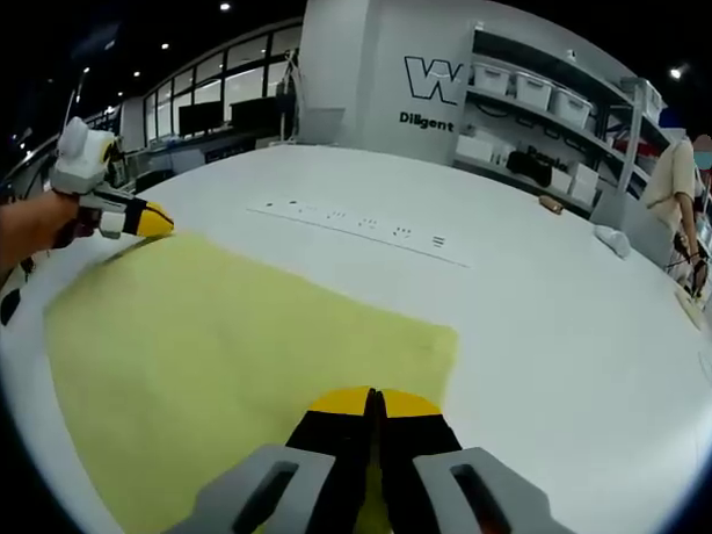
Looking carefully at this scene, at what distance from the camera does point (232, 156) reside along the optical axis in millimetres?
1842

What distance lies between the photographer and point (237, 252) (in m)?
0.22

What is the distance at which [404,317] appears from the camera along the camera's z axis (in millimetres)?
163

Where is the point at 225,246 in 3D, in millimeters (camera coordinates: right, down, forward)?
(-134, -22, 227)

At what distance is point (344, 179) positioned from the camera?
0.45 meters

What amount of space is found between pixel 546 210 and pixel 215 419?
2.433ft

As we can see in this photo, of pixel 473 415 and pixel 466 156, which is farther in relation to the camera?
pixel 466 156

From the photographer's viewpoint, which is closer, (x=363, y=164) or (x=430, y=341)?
(x=430, y=341)

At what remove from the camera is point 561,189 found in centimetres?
132.6

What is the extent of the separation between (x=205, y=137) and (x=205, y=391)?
2.60 m

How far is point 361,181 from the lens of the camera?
1.448ft

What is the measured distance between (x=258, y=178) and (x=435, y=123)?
212.5 centimetres

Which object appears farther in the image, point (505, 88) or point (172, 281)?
point (505, 88)

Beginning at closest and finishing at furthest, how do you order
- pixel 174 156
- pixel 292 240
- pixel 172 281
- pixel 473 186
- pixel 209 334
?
pixel 209 334, pixel 172 281, pixel 292 240, pixel 473 186, pixel 174 156

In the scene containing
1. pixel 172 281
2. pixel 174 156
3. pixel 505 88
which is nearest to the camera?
pixel 172 281

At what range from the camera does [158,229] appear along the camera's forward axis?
22.2cm

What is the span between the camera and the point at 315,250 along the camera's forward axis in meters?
0.23

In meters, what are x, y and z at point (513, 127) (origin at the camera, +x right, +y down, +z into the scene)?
(1.424, -1.314, 1.640)

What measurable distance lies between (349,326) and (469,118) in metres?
2.39

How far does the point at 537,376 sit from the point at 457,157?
5.741 feet

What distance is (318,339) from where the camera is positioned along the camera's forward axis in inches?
5.45

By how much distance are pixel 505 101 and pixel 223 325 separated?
75.65 inches

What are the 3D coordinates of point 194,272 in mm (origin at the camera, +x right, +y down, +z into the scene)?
(-142, 3, 181)
